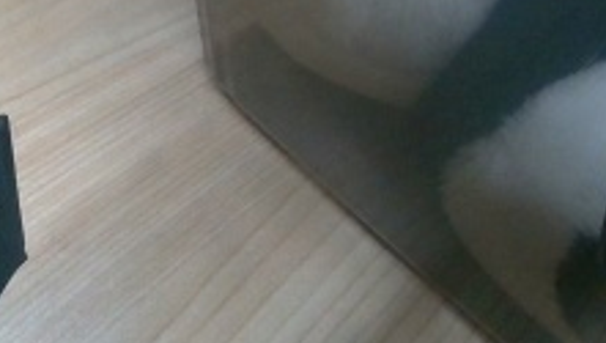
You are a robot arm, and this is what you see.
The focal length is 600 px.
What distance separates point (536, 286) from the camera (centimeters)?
14.4 cm.
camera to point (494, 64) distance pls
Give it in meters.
0.115 m.
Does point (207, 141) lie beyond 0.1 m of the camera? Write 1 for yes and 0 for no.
1
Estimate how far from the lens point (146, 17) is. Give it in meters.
0.228 m.
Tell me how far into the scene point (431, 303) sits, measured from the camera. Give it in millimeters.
174 mm.
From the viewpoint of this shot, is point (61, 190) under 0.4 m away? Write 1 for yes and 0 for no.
1
